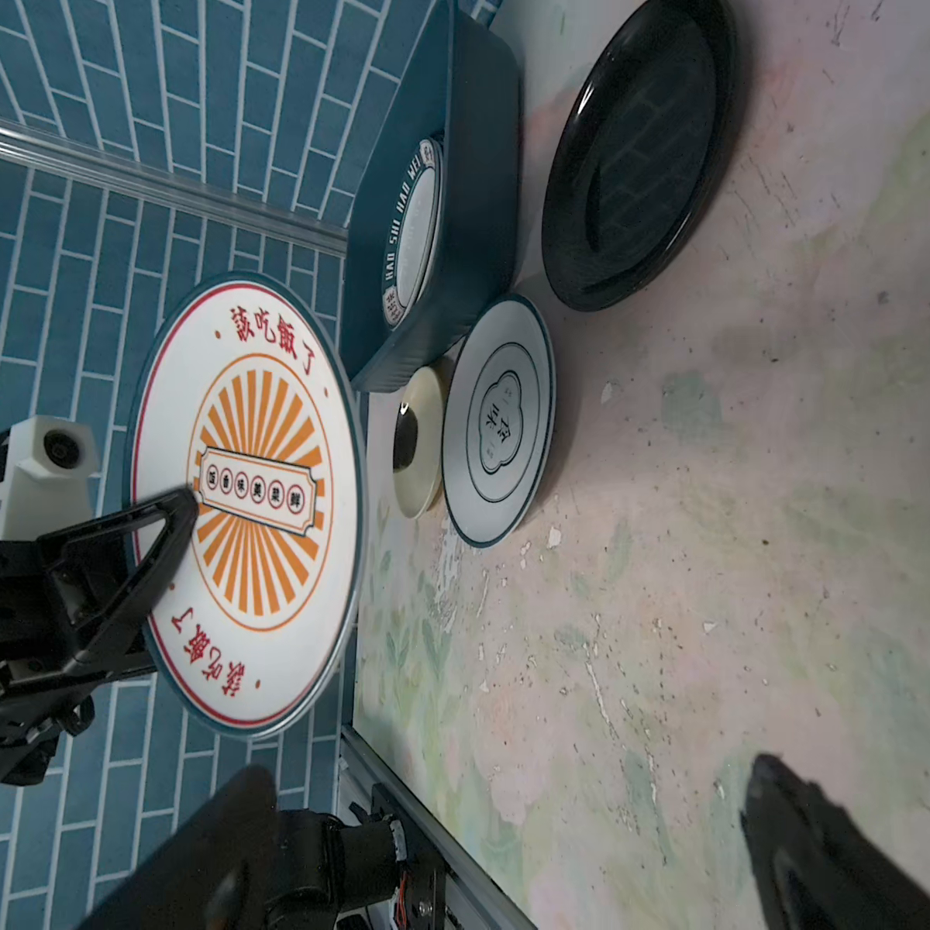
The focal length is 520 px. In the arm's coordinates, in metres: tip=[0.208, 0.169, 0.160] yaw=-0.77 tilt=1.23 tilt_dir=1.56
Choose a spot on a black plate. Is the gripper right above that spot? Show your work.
Black plate: at (661, 101)
Where the gripper would land: (927, 726)
Offset right in the image ≈ -0.056 m
Offset up in the image ≈ 0.285 m
Image right, in the arm's axes = (cos(yaw), sin(yaw)) = (cos(-0.77), sin(-0.77)) = (0.718, -0.696)
Image up, in the arm's axes = (-sin(yaw), cos(yaw)) = (0.696, 0.718)
Move = offset right · image right + offset up · image up = -0.056 · (0.718, -0.696) + 0.285 · (0.696, 0.718) = (0.158, 0.244) m
Goal = tip + move = (0.208, 0.169) + (0.158, 0.244) = (0.366, 0.413) m
Length of the move = √(0.158² + 0.244²) = 0.291 m
Lined up (within 0.02 m)? 0.291 ≥ 0.02, so no
